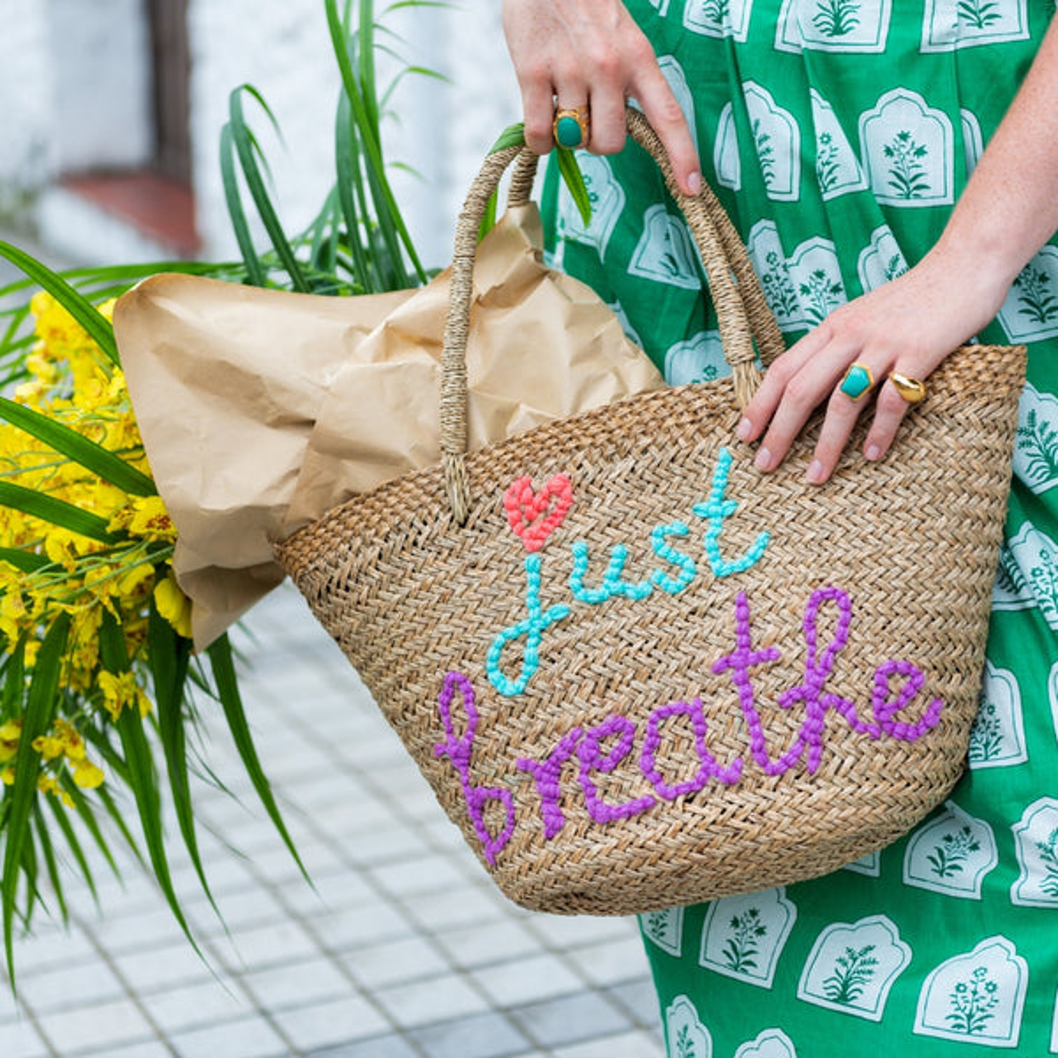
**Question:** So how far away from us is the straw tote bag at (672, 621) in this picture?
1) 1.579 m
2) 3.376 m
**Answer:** 1

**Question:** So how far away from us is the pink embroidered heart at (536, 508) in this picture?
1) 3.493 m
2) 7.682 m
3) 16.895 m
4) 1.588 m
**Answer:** 4

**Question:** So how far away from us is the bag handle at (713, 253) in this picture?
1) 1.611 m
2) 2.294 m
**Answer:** 1

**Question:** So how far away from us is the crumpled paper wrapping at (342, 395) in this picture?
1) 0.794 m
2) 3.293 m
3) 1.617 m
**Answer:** 3

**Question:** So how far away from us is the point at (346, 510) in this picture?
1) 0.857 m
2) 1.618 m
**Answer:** 2

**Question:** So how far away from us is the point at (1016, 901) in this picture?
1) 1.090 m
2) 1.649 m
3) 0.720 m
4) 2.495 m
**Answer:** 2

